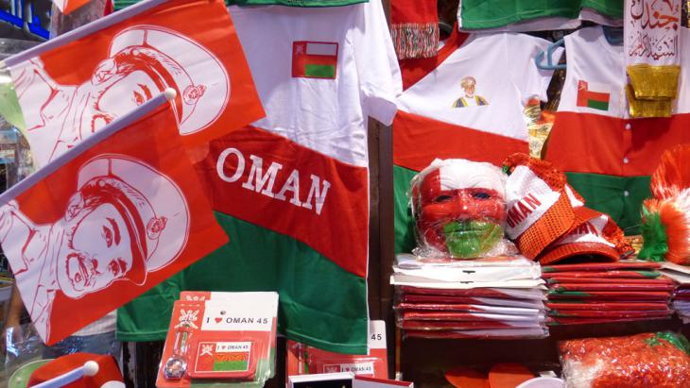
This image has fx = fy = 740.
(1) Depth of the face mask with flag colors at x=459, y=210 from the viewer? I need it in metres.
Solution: about 1.46m
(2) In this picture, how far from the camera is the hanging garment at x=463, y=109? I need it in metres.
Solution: about 1.79m
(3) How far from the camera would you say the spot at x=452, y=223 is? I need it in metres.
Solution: about 1.47m
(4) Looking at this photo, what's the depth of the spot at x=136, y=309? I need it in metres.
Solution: about 1.41m
